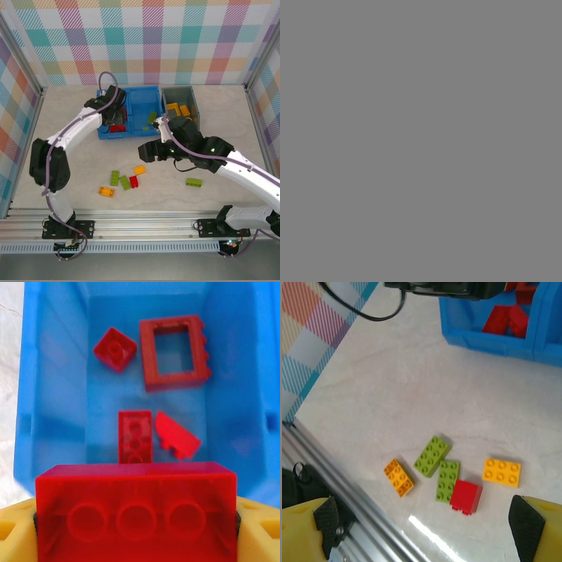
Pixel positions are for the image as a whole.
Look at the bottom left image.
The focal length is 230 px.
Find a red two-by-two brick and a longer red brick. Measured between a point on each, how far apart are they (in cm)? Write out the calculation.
Red two-by-two brick: pixel (114, 349), depth ≈ 22.8 cm
Longer red brick: pixel (135, 436), depth ≈ 21.5 cm
Gap across the image ≈ 8.9 cm
Depth gap = 22.8 − 21.5 = 1.3 cm
Total distance = √(gap across the image² + depth gap²) = √(8.9² + 1.3²) = 9.0 cm
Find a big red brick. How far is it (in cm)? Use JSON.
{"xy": [137, 492], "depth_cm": 7.1}
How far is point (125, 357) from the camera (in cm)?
22.9
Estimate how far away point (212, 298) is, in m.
0.212
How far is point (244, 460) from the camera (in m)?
0.149
